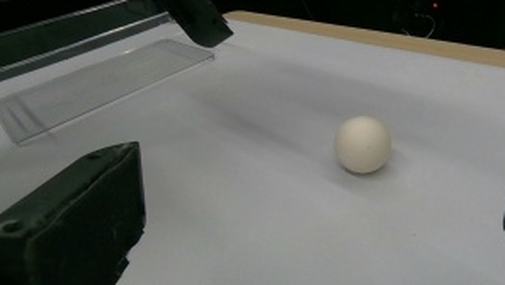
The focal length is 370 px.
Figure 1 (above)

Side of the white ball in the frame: right.
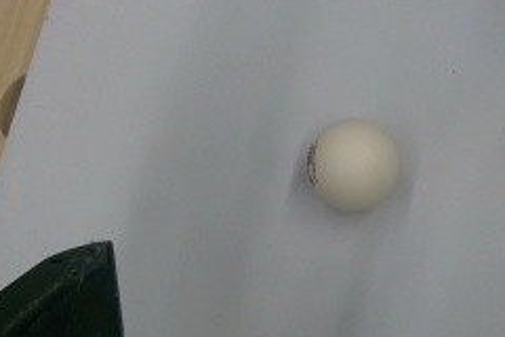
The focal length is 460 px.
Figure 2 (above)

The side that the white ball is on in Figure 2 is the right.
